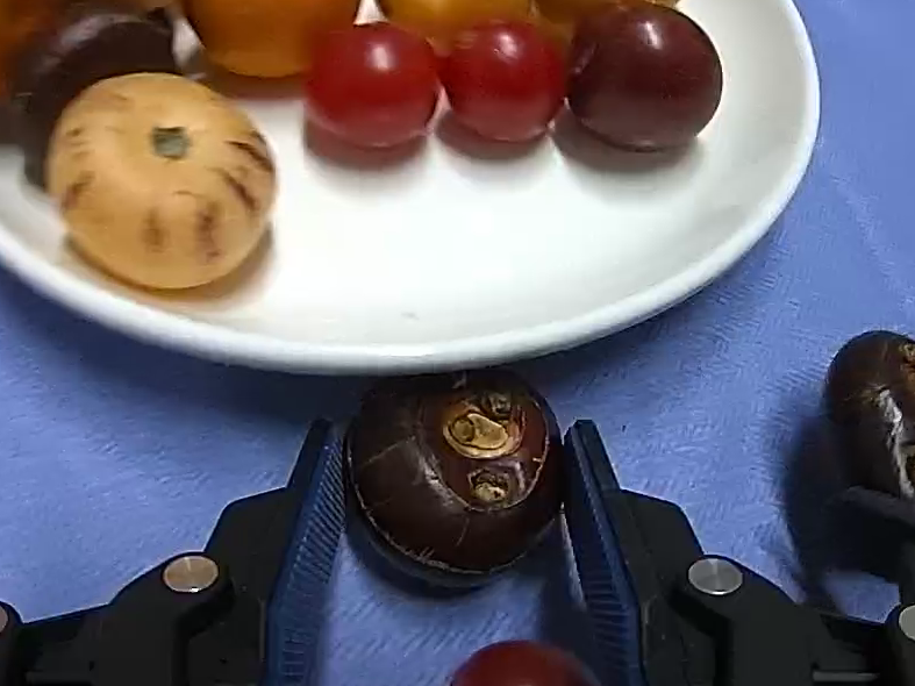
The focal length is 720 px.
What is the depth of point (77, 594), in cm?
11.1
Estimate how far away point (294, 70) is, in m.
0.174
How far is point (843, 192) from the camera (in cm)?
20.1
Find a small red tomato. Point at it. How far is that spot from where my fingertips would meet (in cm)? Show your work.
Where the fingertips would meet: at (453, 445), depth ≈ 13.1 cm
Small red tomato: at (507, 73), depth ≈ 16.1 cm
Forward = object depth − fingertip depth = 16.1 − 13.1 = 3.0 cm
Right of the fingertips ≈ 1.2 cm
Down from the fingertips ≈ -7.7 cm
Distance = √(forward² + right² + down²) = √(3.0² + 1.2² + (-7.7)²) = 8.4 cm
